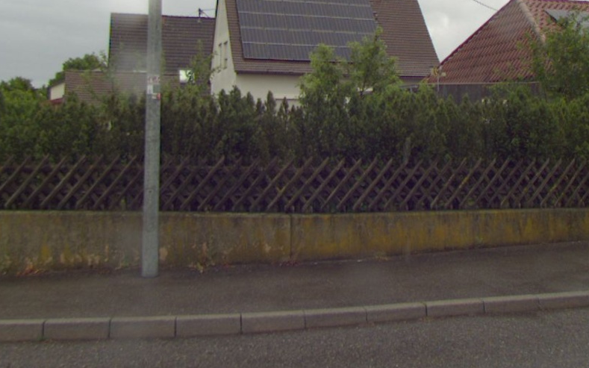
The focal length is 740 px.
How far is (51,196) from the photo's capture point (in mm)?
8105

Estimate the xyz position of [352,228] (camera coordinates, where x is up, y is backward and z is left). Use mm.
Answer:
(-444, -8016, -622)

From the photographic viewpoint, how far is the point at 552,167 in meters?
8.86

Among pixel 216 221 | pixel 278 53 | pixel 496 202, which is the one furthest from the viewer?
pixel 278 53

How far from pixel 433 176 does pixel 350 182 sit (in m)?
1.13

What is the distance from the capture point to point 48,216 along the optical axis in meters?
7.83

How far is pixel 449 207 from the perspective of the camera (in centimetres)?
892

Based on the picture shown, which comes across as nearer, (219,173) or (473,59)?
(219,173)

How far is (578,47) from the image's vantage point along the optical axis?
1375 centimetres

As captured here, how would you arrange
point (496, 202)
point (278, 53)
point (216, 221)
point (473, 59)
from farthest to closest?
point (278, 53) > point (473, 59) > point (496, 202) > point (216, 221)

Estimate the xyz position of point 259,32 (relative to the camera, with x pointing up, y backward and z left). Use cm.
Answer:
(618, -3093, 148)

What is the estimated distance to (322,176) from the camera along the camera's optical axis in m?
7.95

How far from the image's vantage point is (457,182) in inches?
353

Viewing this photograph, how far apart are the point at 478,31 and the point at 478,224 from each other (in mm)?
15971

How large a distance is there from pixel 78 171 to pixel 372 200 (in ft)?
10.5

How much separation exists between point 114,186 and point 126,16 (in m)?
47.0

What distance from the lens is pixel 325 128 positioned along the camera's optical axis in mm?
8125

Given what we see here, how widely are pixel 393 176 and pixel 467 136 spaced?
1176mm

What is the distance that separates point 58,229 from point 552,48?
1028 centimetres

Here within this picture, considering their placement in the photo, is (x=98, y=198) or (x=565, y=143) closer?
(x=98, y=198)

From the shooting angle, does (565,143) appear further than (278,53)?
No

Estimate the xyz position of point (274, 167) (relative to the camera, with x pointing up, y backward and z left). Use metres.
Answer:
(0.18, -7.91, 0.21)

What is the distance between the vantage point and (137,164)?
790 cm
